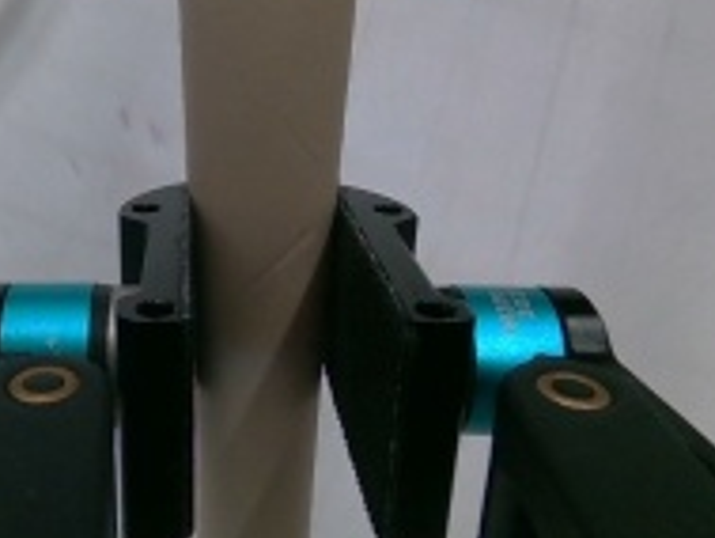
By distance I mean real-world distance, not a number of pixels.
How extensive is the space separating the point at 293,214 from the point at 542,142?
13.2 centimetres

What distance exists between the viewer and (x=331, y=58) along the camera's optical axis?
0.084 m

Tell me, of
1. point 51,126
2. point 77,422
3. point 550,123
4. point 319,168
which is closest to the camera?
point 77,422

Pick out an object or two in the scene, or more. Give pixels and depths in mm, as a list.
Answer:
- handle (266, 138): 84 mm

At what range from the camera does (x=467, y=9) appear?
0.216m

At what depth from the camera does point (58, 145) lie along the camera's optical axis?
0.606 feet

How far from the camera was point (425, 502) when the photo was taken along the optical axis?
0.084 m

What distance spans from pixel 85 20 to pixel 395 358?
0.156m

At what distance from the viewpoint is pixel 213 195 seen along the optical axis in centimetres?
8.7

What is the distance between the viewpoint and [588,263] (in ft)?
0.651

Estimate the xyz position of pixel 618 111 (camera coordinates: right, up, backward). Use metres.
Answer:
(0.061, 0.038, -0.213)

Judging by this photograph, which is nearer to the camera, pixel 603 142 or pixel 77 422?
pixel 77 422

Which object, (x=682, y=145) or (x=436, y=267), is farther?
(x=682, y=145)

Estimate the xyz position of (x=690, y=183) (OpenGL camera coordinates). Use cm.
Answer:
(7.5, 2.0, -21.0)

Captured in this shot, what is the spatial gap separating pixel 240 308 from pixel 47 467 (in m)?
0.035

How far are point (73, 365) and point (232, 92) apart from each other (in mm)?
32

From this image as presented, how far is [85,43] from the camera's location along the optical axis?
194mm

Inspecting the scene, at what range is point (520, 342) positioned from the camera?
0.082 m
